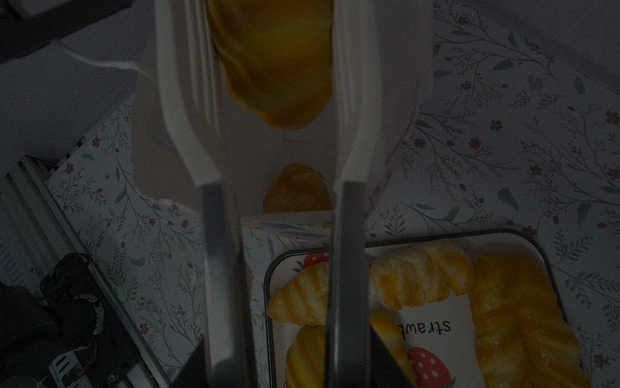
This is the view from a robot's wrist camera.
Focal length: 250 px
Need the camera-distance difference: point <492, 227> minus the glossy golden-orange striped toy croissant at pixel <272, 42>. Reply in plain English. The depth gap between the glossy golden-orange striped toy croissant at pixel <272, 42> and the farther point <492, 227> is 276 millimetres.
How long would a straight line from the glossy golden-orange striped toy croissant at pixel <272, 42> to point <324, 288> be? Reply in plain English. The estimated distance from point <324, 288> to the glossy golden-orange striped toy croissant at pixel <272, 42> is 278 millimetres.
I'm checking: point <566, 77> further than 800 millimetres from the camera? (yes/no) No.
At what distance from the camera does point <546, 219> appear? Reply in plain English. By my estimate, point <546, 219> is 359 millimetres from the camera.
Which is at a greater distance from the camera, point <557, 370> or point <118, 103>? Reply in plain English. In terms of distance to the camera, between point <557, 370> and point <118, 103> the larger belongs to point <118, 103>.
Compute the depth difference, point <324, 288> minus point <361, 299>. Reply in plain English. Behind point <361, 299>, at a greater camera distance, sits point <324, 288>, by 255 millimetres.
